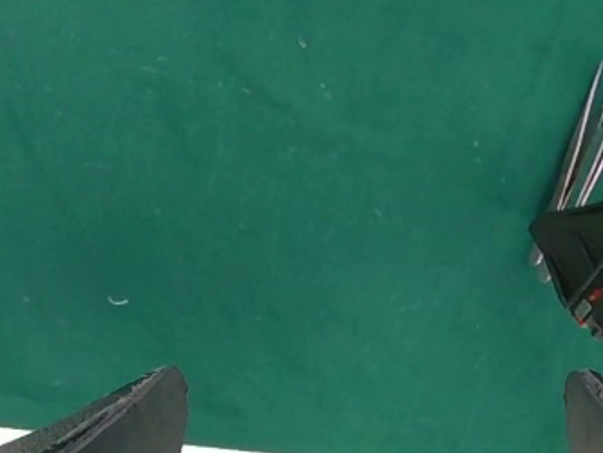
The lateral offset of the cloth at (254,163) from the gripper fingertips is 73 millimetres to the left.
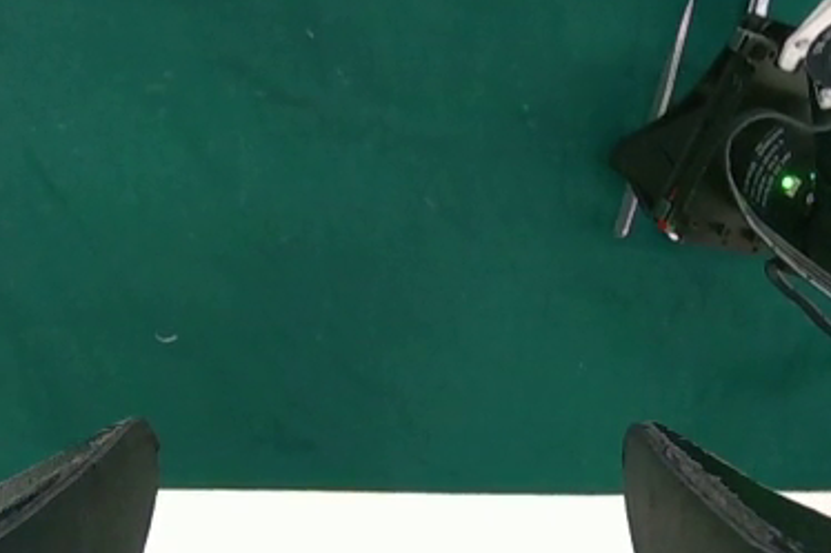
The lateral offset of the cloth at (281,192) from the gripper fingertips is 66 millimetres to the left.
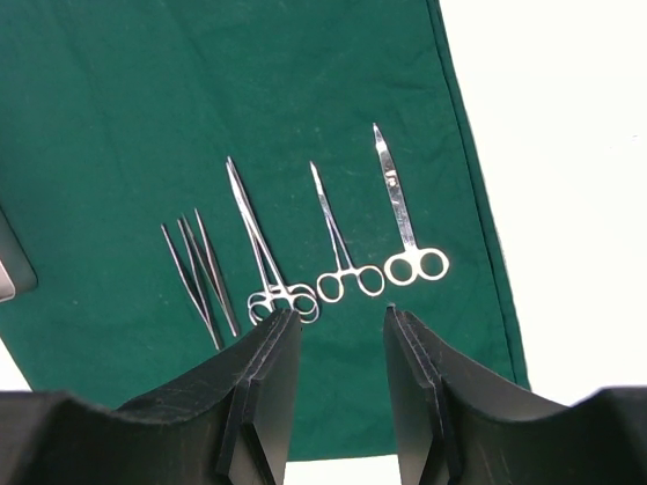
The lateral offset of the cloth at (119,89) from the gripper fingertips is 198 millimetres to the left.
